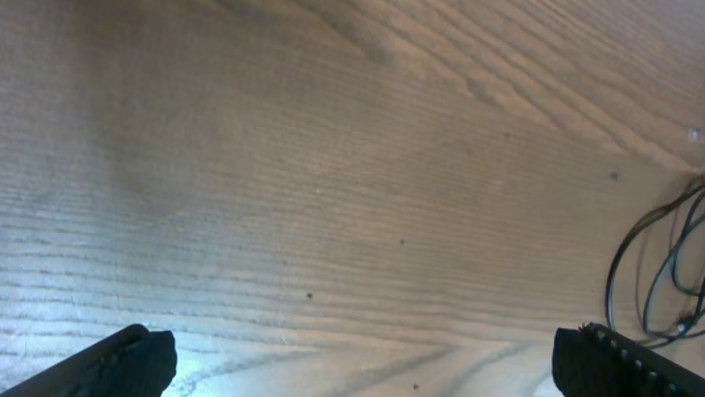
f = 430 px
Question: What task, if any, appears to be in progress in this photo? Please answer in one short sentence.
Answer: No specific task is evident from this photo.

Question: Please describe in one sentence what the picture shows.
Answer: The picture shows a brown wood-grain surface with a few small dark specks, a dark looped cable at the right edge, and two black gripper fingers at the bottom corners.

Question: How far off is point (28,286) from whoever took this picture? [mm] No need to be exact.
Answer: Close to 196 mm.

Question: Let me know the depth of point (361,177). [mm] No need to be exact.
Answer: Close to 268 mm.

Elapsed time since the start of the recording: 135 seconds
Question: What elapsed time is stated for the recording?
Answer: 135 seconds

Question: Point (404,316): more than 180 mm from the lens or not? True or false?
Answer: true

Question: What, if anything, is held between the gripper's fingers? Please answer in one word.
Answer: Nothing

Question: Which is nearer to us in this shot, the coil at (685,262) or point (639,8)?
Answer: It's point (639,8).

